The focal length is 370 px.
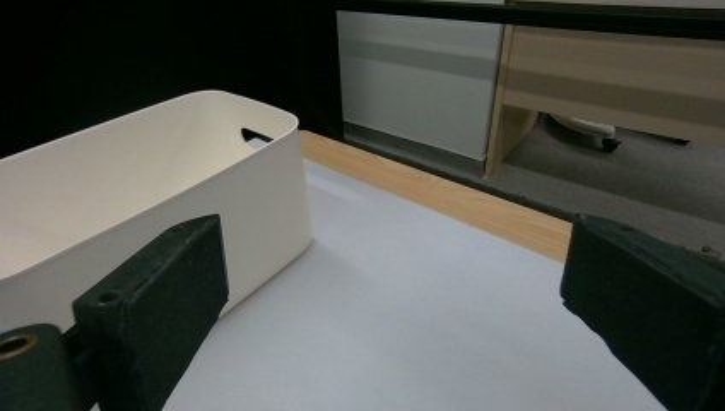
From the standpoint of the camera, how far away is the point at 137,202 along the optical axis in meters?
0.41

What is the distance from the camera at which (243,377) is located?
0.989ft

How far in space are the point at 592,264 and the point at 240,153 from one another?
0.43 meters

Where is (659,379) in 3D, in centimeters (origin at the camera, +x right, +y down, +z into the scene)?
(5.5, 3.2, 6.8)

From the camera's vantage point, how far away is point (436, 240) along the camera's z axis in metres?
0.41

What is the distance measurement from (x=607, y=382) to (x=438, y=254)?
0.584ft

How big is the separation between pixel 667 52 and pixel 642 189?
1.974 feet

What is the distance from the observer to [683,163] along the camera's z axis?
1556 millimetres

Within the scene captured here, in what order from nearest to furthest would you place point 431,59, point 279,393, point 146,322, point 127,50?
point 146,322 < point 279,393 < point 127,50 < point 431,59

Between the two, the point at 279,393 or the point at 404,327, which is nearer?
the point at 279,393

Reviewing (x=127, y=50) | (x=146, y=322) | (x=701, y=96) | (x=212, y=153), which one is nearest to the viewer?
(x=146, y=322)

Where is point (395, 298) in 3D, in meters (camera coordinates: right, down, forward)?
(0.032, 0.089, 0.354)

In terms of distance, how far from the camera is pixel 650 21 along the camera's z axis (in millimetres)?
760

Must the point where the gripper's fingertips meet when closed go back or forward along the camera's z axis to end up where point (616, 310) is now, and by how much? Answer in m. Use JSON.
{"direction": "back", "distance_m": 0.035}

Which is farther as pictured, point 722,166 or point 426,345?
point 722,166

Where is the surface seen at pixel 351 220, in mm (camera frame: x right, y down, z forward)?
(-13, 18, 453)

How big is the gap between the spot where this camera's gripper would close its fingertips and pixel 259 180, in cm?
22.3

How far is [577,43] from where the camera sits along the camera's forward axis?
1.15 m

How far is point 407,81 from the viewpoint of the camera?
1.55 m

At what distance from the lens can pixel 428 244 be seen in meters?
0.41

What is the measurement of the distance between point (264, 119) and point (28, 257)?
0.837 feet

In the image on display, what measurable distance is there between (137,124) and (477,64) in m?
1.24

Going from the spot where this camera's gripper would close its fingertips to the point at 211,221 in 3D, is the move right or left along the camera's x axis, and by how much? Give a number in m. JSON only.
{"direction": "left", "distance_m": 0.043}

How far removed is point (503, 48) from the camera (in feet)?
4.18

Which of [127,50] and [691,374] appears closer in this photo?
[691,374]

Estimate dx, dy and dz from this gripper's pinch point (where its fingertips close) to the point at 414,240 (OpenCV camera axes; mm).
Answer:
(50, 33, 304)

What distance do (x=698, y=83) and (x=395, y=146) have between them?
1.06 m
